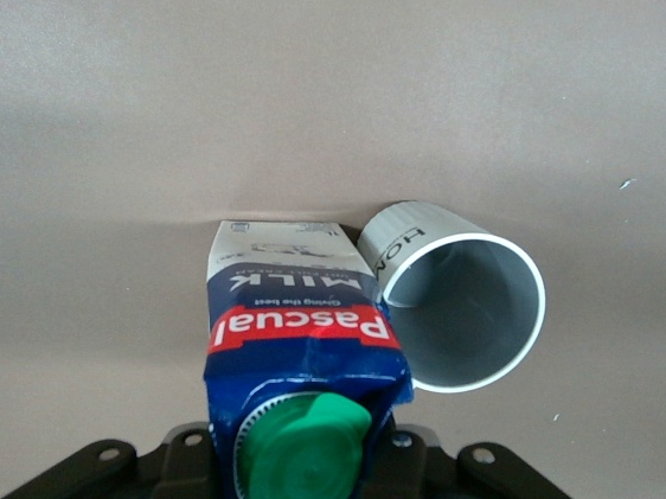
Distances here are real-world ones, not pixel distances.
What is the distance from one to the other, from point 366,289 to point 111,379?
0.718 feet

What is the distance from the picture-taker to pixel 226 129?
0.867 feet

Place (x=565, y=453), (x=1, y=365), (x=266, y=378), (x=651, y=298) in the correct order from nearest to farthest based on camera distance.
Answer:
(x=266, y=378) → (x=1, y=365) → (x=651, y=298) → (x=565, y=453)

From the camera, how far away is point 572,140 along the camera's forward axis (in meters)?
0.288

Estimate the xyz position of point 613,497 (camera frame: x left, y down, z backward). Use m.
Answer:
(-0.231, 0.204, -0.374)

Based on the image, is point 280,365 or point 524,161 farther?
point 524,161

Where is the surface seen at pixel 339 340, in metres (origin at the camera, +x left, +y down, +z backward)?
(-0.002, 0.024, -0.123)

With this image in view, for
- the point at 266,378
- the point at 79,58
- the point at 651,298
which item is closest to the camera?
the point at 266,378

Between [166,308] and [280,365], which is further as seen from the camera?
[166,308]

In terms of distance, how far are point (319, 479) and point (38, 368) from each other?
256mm

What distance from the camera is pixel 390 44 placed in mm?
261

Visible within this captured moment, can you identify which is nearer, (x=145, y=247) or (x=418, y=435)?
(x=418, y=435)

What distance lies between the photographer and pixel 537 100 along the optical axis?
10.97 inches

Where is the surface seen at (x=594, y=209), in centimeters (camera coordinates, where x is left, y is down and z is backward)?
(-17.4, -2.7, -30.2)

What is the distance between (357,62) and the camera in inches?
10.31

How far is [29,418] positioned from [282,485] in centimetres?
27.1

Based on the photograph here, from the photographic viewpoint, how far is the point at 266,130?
0.875 ft

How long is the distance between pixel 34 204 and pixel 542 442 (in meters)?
0.386

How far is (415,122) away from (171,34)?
14.5 cm

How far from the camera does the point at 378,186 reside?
283mm

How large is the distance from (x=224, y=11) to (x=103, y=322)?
0.199 meters

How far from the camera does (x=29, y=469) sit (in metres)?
0.309

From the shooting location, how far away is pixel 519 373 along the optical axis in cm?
33.1
